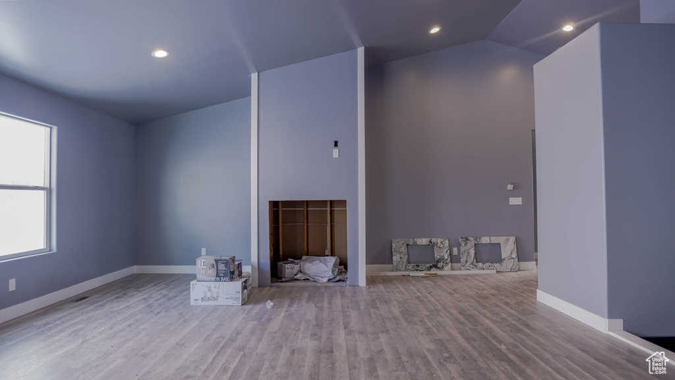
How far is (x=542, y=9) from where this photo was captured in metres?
4.49

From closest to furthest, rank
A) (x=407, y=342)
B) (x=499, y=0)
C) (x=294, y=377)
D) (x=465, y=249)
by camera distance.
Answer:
(x=294, y=377) → (x=407, y=342) → (x=499, y=0) → (x=465, y=249)

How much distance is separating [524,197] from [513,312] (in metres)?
2.69

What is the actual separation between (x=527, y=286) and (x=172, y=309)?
4.35 metres

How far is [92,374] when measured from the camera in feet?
7.40

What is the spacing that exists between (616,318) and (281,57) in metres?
4.41

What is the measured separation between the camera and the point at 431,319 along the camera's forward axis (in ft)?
10.6

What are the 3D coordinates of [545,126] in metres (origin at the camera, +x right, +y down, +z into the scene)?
(2.25, -0.68, 3.63)

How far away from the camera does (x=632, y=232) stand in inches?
113

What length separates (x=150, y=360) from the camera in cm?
245

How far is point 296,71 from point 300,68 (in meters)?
0.06

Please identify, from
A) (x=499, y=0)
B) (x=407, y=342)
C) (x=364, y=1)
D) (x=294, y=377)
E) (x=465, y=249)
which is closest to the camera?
(x=294, y=377)

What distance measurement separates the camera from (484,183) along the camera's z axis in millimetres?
5488

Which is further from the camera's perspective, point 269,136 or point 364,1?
point 269,136

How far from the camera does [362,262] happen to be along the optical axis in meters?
4.52

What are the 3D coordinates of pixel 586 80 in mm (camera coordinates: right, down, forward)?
(2258, -993, 3041)

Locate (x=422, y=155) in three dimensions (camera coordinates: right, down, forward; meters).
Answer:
(1.38, -0.56, 5.45)

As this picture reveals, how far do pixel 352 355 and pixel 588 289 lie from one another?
2.25 meters

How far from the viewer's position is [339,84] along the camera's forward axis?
4.61m

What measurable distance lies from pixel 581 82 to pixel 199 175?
5134mm

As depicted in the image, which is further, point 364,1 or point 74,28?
point 364,1

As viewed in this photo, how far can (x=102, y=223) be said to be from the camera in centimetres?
472

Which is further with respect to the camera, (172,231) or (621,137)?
(172,231)
